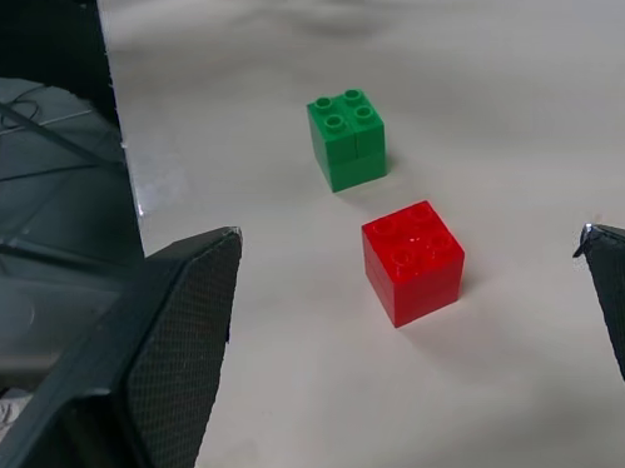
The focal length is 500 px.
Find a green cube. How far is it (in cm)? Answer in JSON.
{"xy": [345, 139], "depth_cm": 23.6}
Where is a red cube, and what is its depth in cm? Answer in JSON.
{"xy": [412, 262], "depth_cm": 18.3}
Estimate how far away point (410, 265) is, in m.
0.183
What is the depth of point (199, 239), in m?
0.087
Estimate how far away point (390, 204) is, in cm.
24.8
